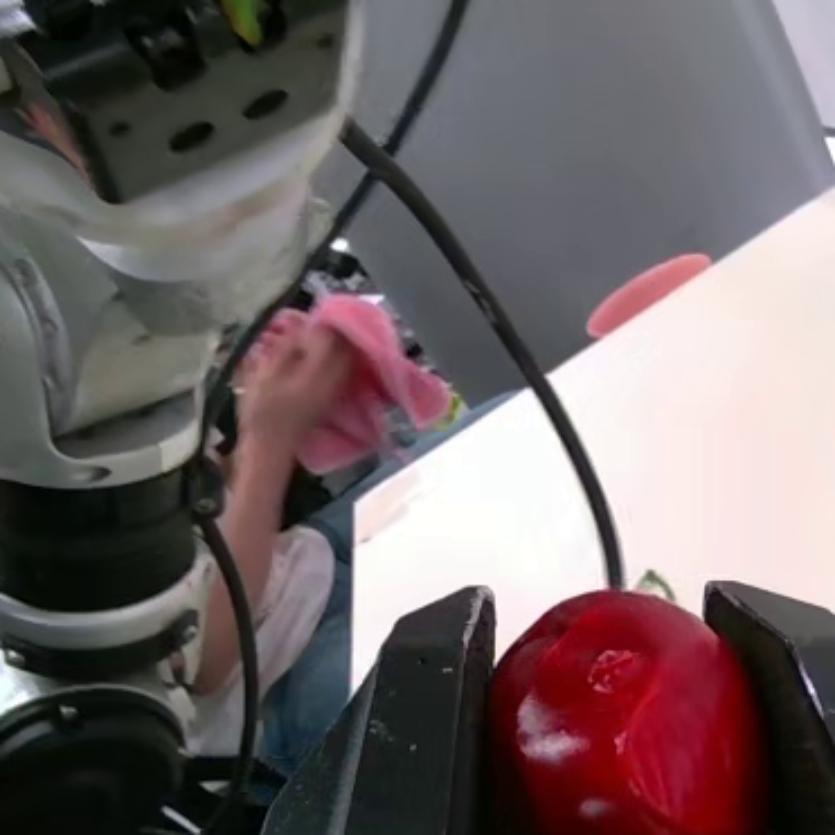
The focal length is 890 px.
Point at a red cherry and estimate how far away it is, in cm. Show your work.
Position in the image: (626, 737)
Edges: (494, 773), (764, 773)
Apparent span = 764 − 494 = 270 px
Real span ≈ 2.3 cm
Depth = focal length × real span / apparent span = 890 × 2.3 / 270 = 7.6 cm
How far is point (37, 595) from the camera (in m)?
0.241
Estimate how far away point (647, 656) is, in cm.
7.7
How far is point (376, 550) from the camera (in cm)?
61.7
